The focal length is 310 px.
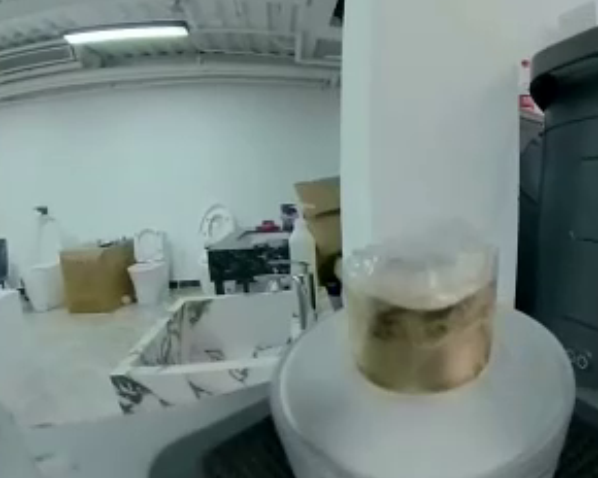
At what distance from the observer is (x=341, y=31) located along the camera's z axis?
280.8 cm

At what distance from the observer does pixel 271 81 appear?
400.4 centimetres

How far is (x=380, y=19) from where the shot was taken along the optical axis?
0.353 meters

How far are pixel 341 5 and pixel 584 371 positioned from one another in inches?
124.30

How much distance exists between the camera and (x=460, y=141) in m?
0.378

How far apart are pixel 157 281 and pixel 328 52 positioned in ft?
10.858

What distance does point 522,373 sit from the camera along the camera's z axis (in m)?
0.054

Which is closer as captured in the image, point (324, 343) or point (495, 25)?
point (324, 343)

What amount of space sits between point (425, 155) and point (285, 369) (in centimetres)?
37.3

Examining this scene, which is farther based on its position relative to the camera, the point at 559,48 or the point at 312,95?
the point at 312,95

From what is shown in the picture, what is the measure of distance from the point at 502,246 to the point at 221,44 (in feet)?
14.145

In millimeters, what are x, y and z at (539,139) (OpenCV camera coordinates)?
(409, -189, 424)

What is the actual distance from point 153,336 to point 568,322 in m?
0.852

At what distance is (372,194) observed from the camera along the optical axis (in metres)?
0.383

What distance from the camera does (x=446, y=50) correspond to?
14.21 inches

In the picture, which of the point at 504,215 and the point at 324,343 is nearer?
the point at 324,343

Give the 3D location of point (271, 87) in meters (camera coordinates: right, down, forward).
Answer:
(-0.452, -1.948, 4.052)

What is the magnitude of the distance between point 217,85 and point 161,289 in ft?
8.469

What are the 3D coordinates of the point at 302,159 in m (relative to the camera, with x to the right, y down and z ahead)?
(0.012, -1.024, 4.131)

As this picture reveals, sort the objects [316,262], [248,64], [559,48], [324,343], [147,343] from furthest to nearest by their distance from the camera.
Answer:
[248,64] → [316,262] → [147,343] → [559,48] → [324,343]

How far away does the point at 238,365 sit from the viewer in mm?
588

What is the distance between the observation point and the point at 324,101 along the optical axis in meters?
4.062

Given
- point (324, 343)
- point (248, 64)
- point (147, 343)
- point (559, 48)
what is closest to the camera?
point (324, 343)
